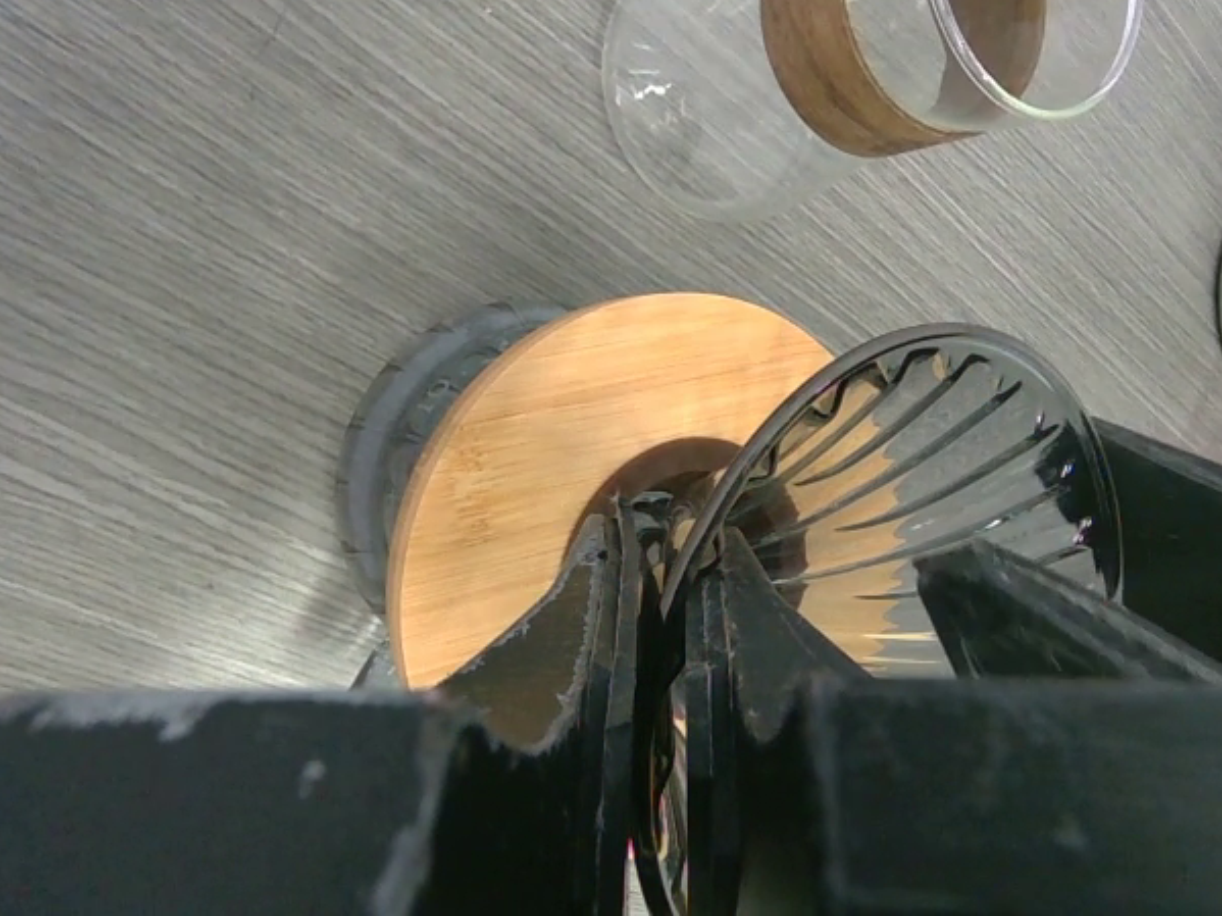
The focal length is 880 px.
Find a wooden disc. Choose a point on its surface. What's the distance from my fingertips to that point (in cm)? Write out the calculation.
Where the fingertips would meet: at (664, 537), depth ≈ 14.9 cm
Wooden disc: at (627, 396), depth ≈ 17.4 cm
Forward = object depth - fingertip depth = 17.4 - 14.9 = 2.5 cm
Right of the fingertips ≈ -0.8 cm
Down from the fingertips ≈ -2.5 cm
Distance = √(forward² + right² + down²) = √(2.5² + (-0.8)² + (-2.5)²) = 3.6 cm
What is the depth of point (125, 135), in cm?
21.7
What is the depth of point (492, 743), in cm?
4.1
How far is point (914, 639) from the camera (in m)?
0.18
